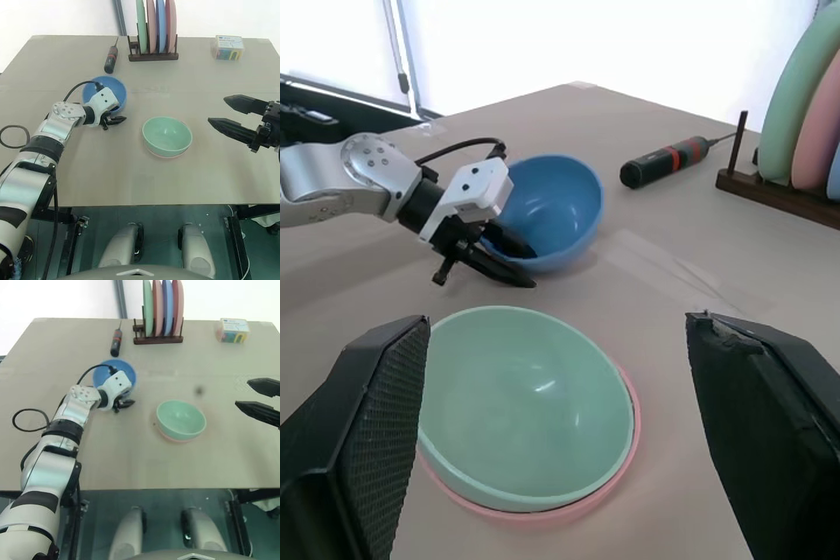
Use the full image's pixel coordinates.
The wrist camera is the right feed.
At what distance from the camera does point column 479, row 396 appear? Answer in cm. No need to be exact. 30cm.
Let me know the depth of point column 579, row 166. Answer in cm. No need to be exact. 51cm.
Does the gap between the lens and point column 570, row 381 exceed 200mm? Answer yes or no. Yes.
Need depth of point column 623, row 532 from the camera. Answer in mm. 261mm.
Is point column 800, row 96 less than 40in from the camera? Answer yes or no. Yes.
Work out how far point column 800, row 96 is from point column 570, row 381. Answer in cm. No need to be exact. 40cm.
